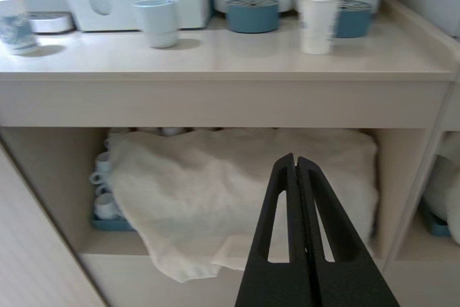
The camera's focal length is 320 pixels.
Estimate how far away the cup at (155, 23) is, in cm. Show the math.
True size: about 7.1 cm
Edge pixels: (137, 23), (177, 23)
Size in pixels = 177 - 137 = 40 px
Distance = focal length * true size / size in pixels = 320 * 7.1 / 40 = 56.8 cm
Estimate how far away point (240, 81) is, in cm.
51.9
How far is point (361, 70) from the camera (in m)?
0.507
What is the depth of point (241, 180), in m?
0.780
